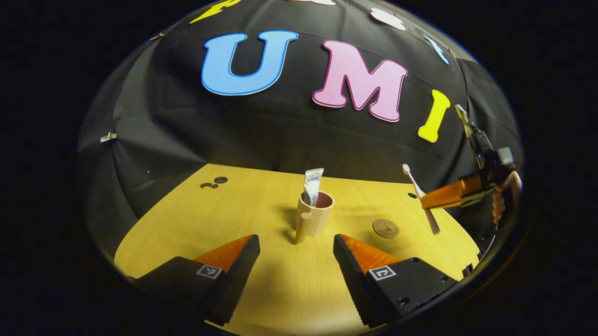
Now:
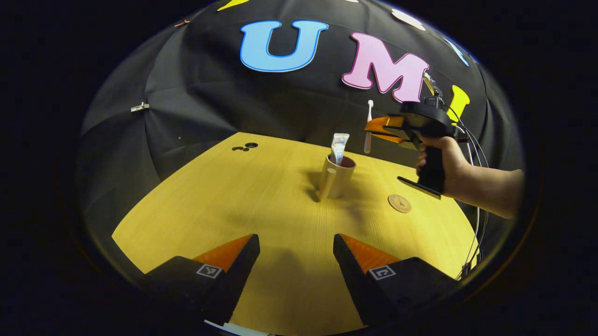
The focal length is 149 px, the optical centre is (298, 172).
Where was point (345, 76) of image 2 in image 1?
[316, 94]
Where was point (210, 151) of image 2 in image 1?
[178, 188]
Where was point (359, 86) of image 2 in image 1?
[333, 105]
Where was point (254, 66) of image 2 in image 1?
[216, 89]
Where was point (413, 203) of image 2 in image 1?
[401, 225]
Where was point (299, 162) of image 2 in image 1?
[272, 198]
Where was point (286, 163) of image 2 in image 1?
[258, 199]
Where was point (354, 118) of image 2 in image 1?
[328, 141]
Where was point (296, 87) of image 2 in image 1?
[263, 112]
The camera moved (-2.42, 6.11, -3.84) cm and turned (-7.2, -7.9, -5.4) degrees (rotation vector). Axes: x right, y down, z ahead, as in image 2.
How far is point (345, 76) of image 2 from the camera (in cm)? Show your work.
Same point in image 1: (316, 94)
Lens distortion: too large to triangulate
Depth ≈ 40.4 cm
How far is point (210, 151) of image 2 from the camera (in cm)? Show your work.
Same point in image 1: (178, 188)
Lens distortion: too large to triangulate
Depth ≈ 46.9 cm
